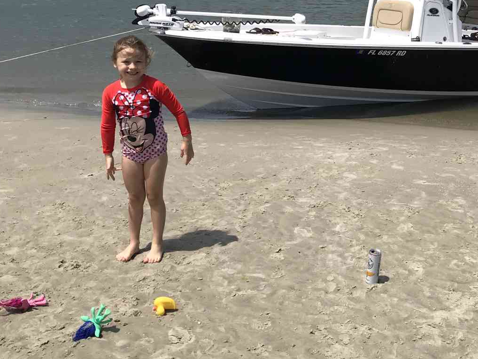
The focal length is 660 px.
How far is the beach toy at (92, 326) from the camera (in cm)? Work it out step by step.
Opposite edges: (102, 304), (76, 342)
Real size ~ 27.4 cm
Size in pixels = sqrt((102 - 76)**2 + (342 - 304)**2) = 46 px
Distance = focal length * real size / size in pixels = 660 * 27.4 / 46 = 393.1 cm
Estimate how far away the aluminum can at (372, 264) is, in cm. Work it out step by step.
Opposite edges: (375, 249), (371, 284)
Real size ~ 24.5 cm
Size in pixels = sqrt((375 - 371)**2 + (284 - 249)**2) = 35 px
Distance = focal length * real size / size in pixels = 660 * 24.5 / 35 = 462.0 cm
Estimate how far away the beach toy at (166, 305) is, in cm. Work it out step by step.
Opposite edges: (152, 306), (177, 306)
Real size ~ 15.2 cm
Size in pixels = 177 - 152 = 25 px
Distance = focal length * real size / size in pixels = 660 * 15.2 / 25 = 401.3 cm
